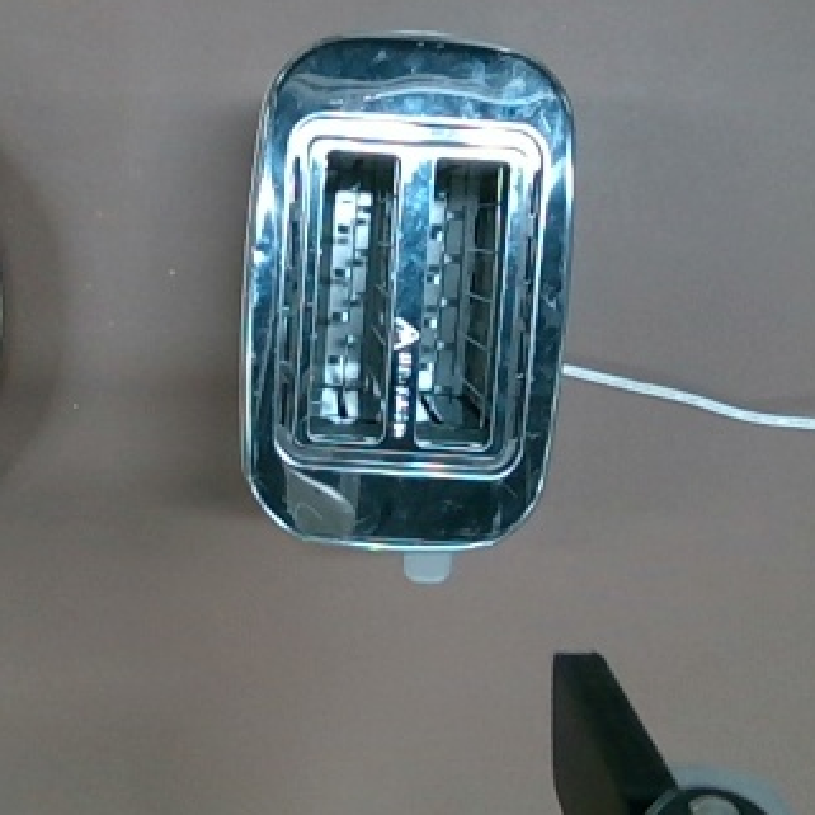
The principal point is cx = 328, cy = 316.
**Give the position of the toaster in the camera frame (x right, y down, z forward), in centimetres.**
3.9, -5.7, 47.2

